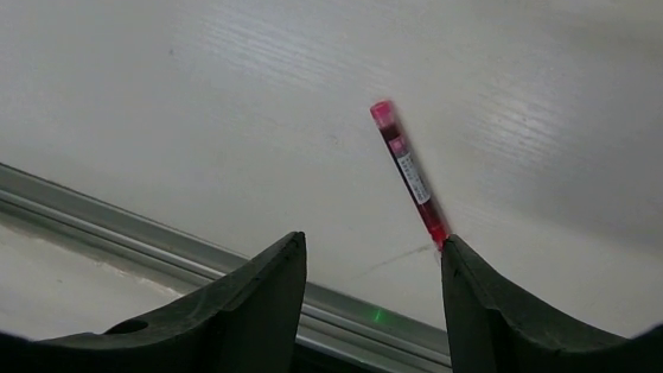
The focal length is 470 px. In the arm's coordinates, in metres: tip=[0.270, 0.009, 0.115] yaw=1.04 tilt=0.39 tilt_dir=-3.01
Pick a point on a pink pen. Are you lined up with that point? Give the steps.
Pink pen: pixel (383, 112)
Where the gripper would land: (429, 113)
Error right in the image: about -0.023 m
Error up in the image: about -0.001 m
Image right, in the arm's axes = (cos(yaw), sin(yaw)) = (cos(1.04), sin(1.04)) = (0.506, 0.862)
Image up, in the arm's axes = (-sin(yaw), cos(yaw)) = (-0.862, 0.506)
Move = error right * image right + error up * image up = -0.023 * (0.506, 0.862) + (-0.001) * (-0.862, 0.506) = (-0.011, -0.020) m
New position = tip + move = (0.270, 0.009) + (-0.011, -0.020) = (0.259, -0.011) m
Length of the move = sqrt((-0.011)^2 + (-0.020)^2) = 0.023 m
Lined up (within 0.02 m)? 0.023 >= 0.02, so no
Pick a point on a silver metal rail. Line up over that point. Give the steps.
Silver metal rail: pixel (340, 326)
Where the gripper would land: (429, 113)
Error right in the image: about -0.061 m
Error up in the image: about -0.181 m
Image right, in the arm's axes = (cos(yaw), sin(yaw)) = (cos(1.04), sin(1.04)) = (0.506, 0.862)
Image up, in the arm's axes = (-sin(yaw), cos(yaw)) = (-0.862, 0.506)
Move = error right * image right + error up * image up = -0.061 * (0.506, 0.862) + (-0.181) * (-0.862, 0.506) = (0.125, -0.144) m
New position = tip + move = (0.270, 0.009) + (0.125, -0.144) = (0.395, -0.135) m
Length of the move = sqrt(0.125^2 + (-0.144)^2) = 0.191 m
Lined up already (within 0.02 m)? 0.191 >= 0.02, so no
